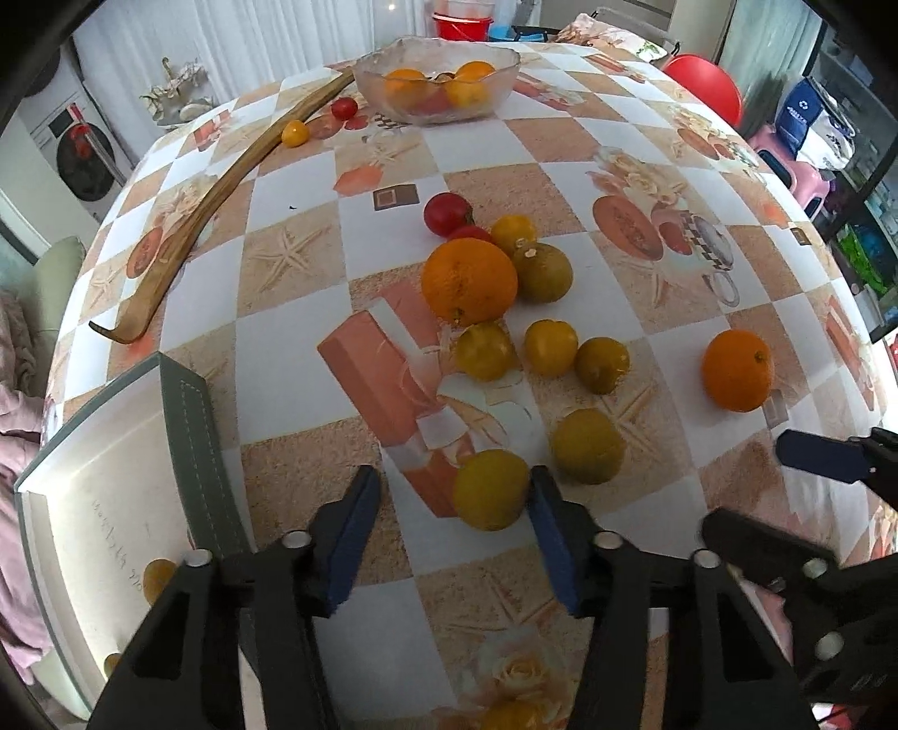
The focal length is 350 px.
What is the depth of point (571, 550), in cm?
7.5
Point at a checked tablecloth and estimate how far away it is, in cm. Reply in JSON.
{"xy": [562, 169], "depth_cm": 18.6}
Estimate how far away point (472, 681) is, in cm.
9.9
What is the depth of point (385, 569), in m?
0.116
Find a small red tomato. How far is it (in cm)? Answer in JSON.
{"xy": [344, 108], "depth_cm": 20.3}
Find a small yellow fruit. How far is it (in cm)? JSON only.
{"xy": [490, 490], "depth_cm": 10.4}
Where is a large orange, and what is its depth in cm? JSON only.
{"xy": [469, 281], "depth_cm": 12.0}
